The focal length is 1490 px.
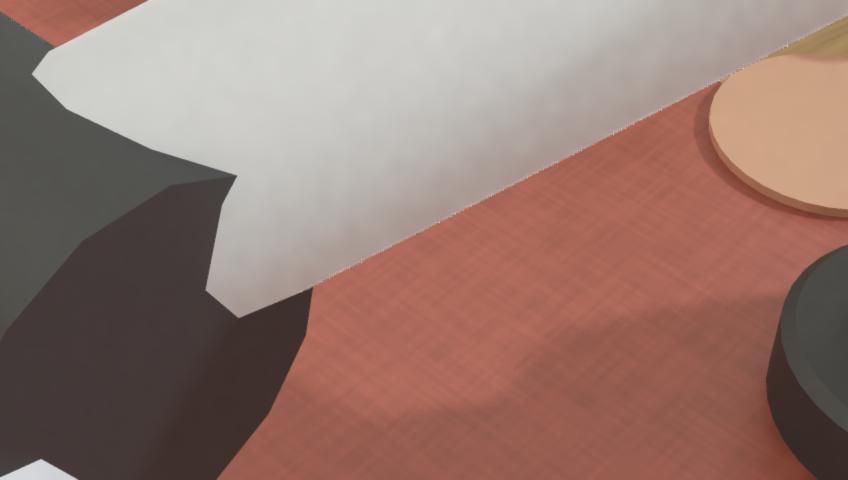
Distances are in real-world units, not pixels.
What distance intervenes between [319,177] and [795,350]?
0.251 m

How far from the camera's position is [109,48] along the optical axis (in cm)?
24.8

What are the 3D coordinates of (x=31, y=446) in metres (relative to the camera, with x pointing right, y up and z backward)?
(-0.061, -0.032, -0.232)

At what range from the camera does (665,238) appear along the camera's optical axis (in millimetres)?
536

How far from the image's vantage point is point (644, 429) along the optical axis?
18.58 inches

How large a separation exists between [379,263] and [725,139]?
5.73 inches

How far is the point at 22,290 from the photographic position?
21.7 centimetres

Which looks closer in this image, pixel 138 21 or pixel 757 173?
pixel 138 21

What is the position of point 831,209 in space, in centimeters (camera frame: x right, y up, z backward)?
(14.8, 1.1, -54.2)

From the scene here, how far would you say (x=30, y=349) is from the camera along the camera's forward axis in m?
0.221

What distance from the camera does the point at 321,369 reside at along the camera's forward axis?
48.9cm

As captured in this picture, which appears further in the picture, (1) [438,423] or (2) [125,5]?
(2) [125,5]

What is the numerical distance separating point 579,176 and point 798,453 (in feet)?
0.484

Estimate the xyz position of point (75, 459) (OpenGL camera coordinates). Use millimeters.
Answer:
(-57, -36, -242)

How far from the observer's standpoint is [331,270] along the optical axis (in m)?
0.258

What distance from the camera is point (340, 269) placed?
264 mm

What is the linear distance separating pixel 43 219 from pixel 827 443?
28.9 centimetres

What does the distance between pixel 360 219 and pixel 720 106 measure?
0.361m

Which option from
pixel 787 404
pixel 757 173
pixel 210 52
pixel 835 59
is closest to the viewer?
pixel 210 52

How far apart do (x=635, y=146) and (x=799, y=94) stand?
72mm

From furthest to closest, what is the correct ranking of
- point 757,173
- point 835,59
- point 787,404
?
point 835,59 → point 757,173 → point 787,404

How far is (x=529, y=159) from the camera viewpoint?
0.254m
